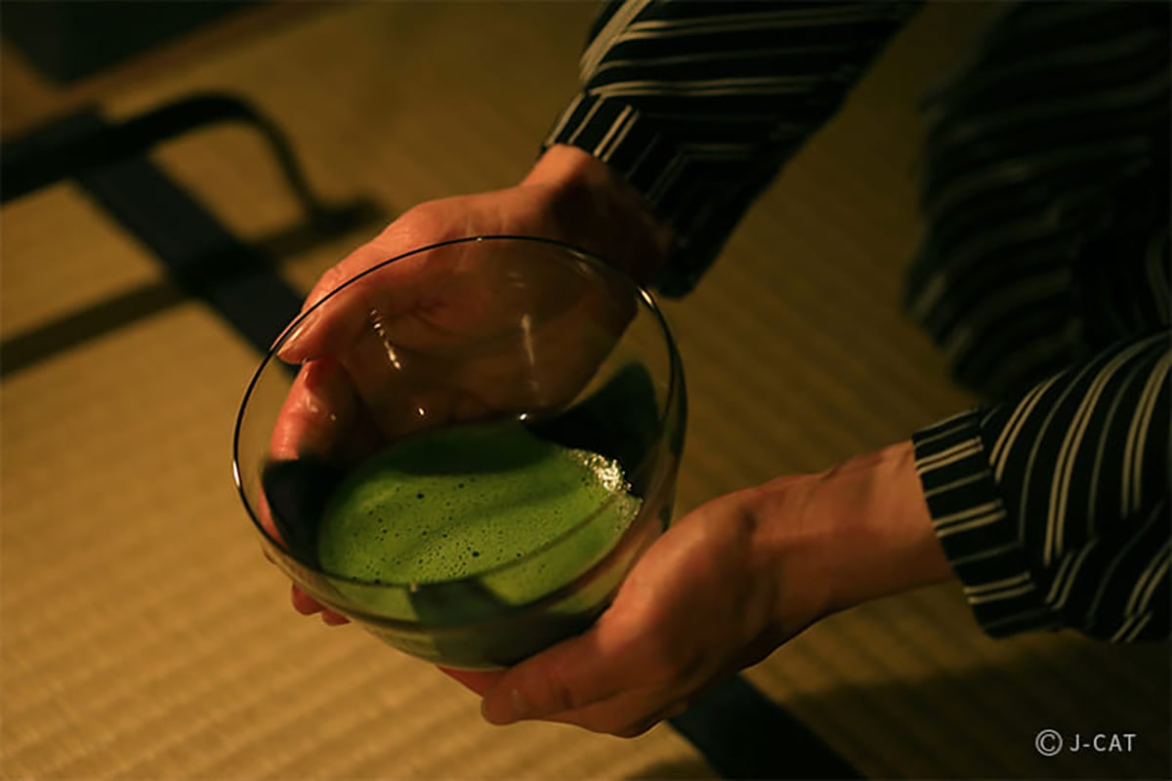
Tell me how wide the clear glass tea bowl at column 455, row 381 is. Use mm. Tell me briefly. Probably around 135 millimeters.
